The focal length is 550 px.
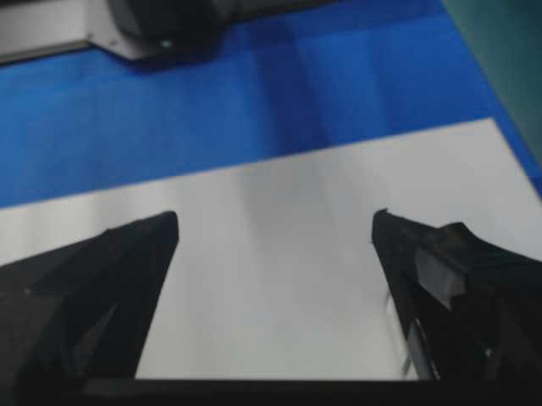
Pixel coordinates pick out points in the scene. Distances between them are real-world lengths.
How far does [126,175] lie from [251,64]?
0.214 meters

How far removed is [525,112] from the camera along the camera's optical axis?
0.599 meters

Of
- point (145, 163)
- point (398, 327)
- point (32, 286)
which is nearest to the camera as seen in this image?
point (32, 286)

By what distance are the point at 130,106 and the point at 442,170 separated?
1.228ft

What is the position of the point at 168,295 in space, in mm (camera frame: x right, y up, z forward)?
(-76, -66, 425)

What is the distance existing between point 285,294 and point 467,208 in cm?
16.6

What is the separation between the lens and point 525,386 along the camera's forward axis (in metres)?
0.081

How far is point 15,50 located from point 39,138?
0.171 metres

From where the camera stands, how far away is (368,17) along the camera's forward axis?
2.361ft

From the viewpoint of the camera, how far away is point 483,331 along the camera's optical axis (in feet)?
0.310

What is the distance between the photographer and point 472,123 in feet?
1.637

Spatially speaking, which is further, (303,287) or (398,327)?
(303,287)

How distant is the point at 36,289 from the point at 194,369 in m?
0.319

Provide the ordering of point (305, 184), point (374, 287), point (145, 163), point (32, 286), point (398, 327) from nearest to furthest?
point (32, 286), point (398, 327), point (374, 287), point (305, 184), point (145, 163)

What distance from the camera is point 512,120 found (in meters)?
0.603

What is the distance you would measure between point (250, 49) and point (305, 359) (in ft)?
1.448

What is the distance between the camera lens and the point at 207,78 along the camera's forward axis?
0.675m

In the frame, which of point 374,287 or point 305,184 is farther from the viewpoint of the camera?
point 305,184

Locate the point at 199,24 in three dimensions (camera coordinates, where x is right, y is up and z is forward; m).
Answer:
(-0.088, 0.241, 0.709)

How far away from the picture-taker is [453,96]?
629 millimetres

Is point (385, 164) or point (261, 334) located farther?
point (385, 164)

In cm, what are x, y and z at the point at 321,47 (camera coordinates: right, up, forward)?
(6.7, 20.5, 69.3)

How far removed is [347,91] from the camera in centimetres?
64.6
